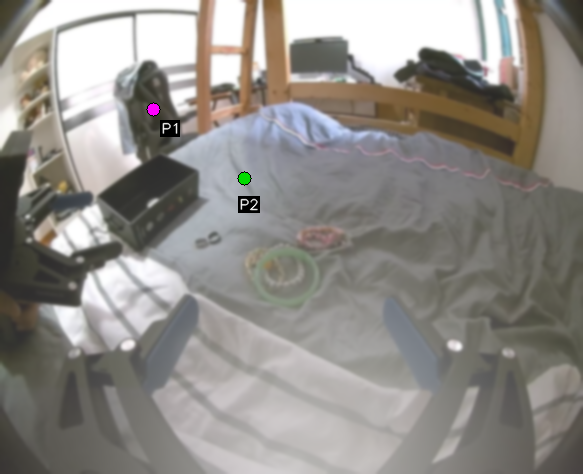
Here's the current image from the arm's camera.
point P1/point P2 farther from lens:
Point P1.
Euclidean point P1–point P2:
1278 mm.
